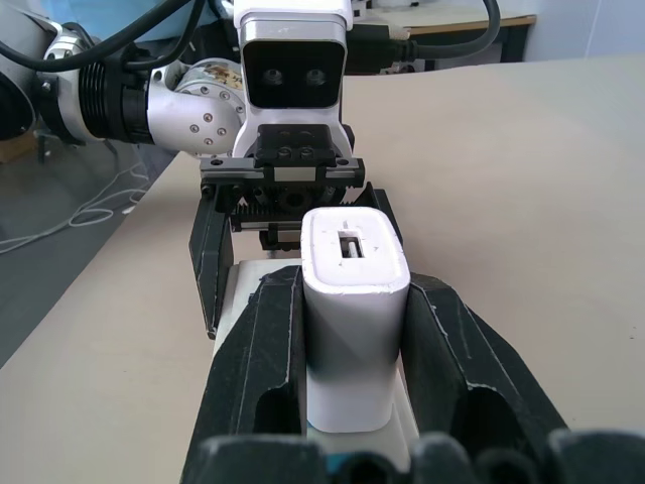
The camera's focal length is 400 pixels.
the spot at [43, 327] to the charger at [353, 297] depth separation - 14.4 centimetres.
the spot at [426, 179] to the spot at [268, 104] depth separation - 14.7 centimetres.
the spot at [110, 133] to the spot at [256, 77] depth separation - 9.8 centimetres.
